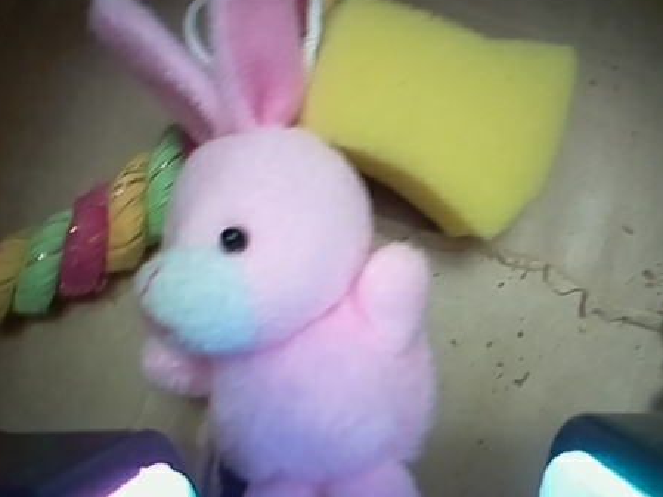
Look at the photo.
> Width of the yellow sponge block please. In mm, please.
Around 34 mm.
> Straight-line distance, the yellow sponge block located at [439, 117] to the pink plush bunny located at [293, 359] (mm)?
Around 51 mm.
